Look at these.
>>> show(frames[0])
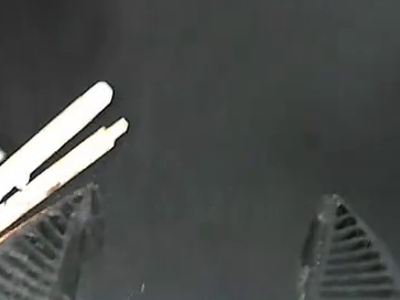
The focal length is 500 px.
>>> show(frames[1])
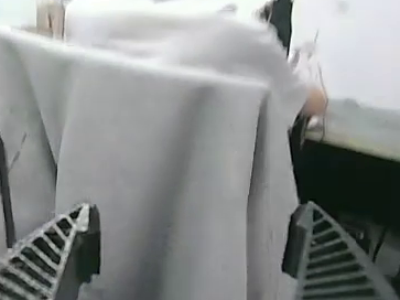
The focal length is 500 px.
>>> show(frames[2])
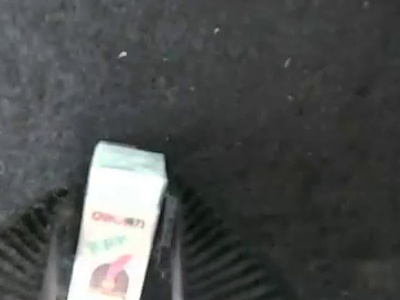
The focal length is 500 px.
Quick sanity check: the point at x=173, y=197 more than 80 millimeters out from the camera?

Yes

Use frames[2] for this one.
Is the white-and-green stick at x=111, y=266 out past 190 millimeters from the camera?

No

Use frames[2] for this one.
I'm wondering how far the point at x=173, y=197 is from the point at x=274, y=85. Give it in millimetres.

40 millimeters

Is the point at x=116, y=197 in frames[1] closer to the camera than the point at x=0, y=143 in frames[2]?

No

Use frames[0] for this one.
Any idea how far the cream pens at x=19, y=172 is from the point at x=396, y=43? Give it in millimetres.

218 millimeters

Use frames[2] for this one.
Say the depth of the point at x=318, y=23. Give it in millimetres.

128 millimeters

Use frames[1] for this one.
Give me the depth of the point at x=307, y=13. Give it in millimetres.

1801 millimeters

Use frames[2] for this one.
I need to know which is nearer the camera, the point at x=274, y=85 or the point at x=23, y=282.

The point at x=23, y=282

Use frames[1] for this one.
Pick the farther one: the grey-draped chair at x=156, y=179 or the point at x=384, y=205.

The point at x=384, y=205

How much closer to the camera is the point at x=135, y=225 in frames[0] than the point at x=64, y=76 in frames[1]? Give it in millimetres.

336 millimeters

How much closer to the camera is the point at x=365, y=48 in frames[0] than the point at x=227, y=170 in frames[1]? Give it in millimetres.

280 millimeters

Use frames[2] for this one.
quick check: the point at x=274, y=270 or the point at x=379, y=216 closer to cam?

The point at x=274, y=270

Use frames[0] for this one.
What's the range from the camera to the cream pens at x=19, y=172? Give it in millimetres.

256 millimeters

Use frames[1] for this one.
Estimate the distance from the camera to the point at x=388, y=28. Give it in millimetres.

1701 millimeters

